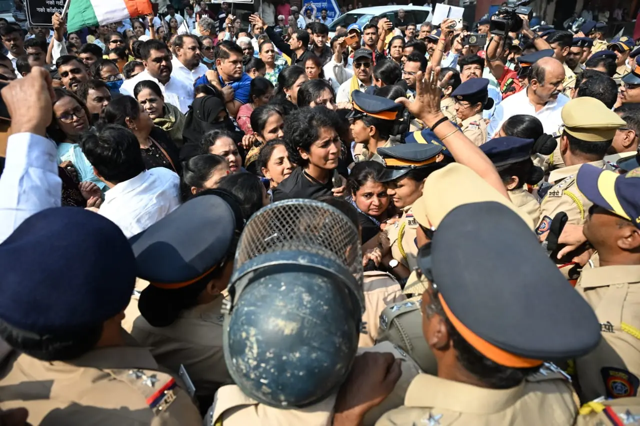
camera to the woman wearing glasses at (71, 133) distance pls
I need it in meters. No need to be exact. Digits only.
2.42
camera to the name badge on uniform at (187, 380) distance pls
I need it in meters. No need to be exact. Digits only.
1.16
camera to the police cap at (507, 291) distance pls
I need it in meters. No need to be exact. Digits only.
0.85
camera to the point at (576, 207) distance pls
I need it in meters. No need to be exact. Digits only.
1.87
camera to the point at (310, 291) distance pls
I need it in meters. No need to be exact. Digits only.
0.90
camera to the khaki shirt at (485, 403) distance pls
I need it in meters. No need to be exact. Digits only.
0.97
